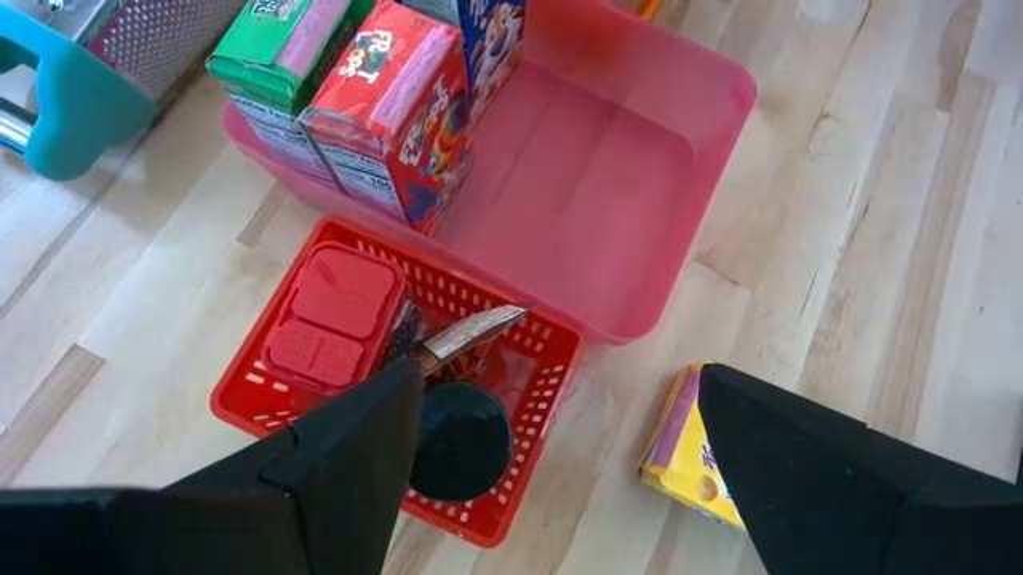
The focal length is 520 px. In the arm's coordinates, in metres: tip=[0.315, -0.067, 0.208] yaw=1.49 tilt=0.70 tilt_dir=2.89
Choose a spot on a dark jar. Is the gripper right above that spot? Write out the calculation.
Dark jar: at (456, 448)
Spot straight below the gripper: (511, 422)
Error right in the image ≈ -0.019 m
Error up in the image ≈ -0.010 m
Image right, in the arm's axes = (cos(yaw), sin(yaw)) = (cos(1.49), sin(1.49)) = (0.081, 0.997)
Image up, in the arm's axes = (-sin(yaw), cos(yaw)) = (-0.997, 0.081)
Move = error right · image right + error up · image up = -0.019 · (0.081, 0.997) + (-0.010) · (-0.997, 0.081) = (0.008, -0.020) m
New position = tip + move = (0.315, -0.067) + (0.008, -0.020) = (0.323, -0.087) m
Distance to move = √(0.008² + (-0.020)²) = 0.022 m
Lined up (within 0.02 m)? 0.022 ≥ 0.02, so no
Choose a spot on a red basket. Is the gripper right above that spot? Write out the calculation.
Red basket: at (528, 344)
Spot straight below the gripper: (511, 422)
Error right in the image ≈ 0.022 m
Error up in the image ≈ 0.052 m
Image right, in the arm's axes = (cos(yaw), sin(yaw)) = (cos(1.49), sin(1.49)) = (0.081, 0.997)
Image up, in the arm's axes = (-sin(yaw), cos(yaw)) = (-0.997, 0.081)
Move = error right · image right + error up · image up = 0.022 · (0.081, 0.997) + 0.052 · (-0.997, 0.081) = (-0.050, 0.026) m
New position = tip + move = (0.315, -0.067) + (-0.050, 0.026) = (0.265, -0.041) m
Distance to move = √((-0.050)² + 0.026²) = 0.056 m
Lined up (within 0.02 m)? 0.056 ≥ 0.02, so no
